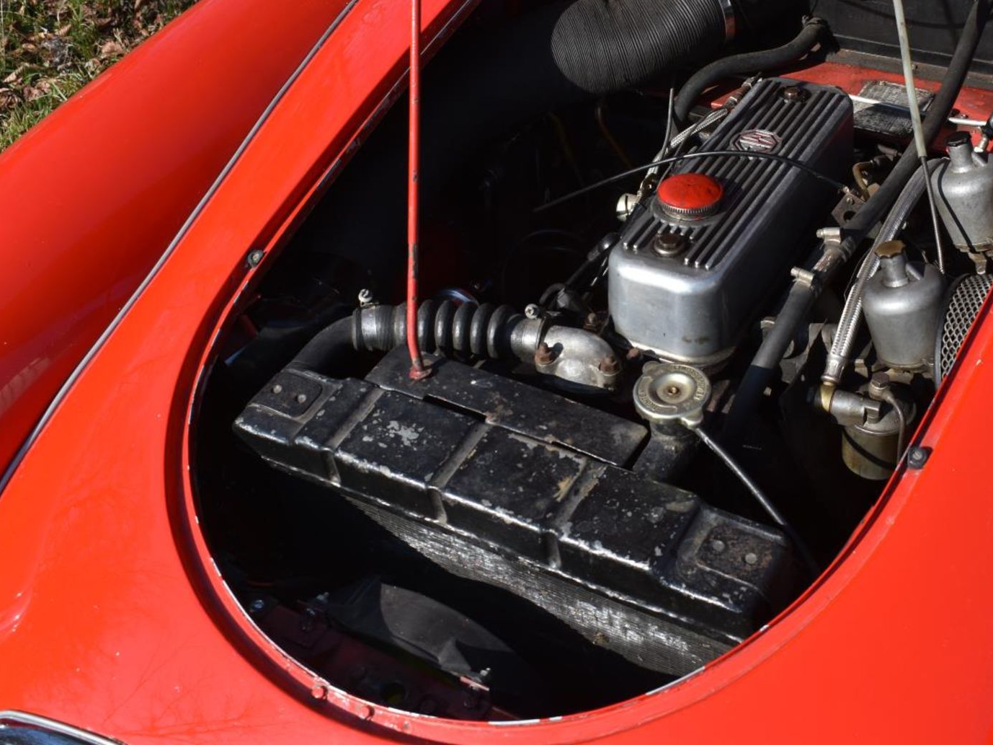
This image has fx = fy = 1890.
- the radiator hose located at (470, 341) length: 0.32 m.
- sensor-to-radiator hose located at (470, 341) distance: 1.98 m.
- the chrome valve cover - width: 0.16 m.
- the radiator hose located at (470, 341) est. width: 0.06 m.
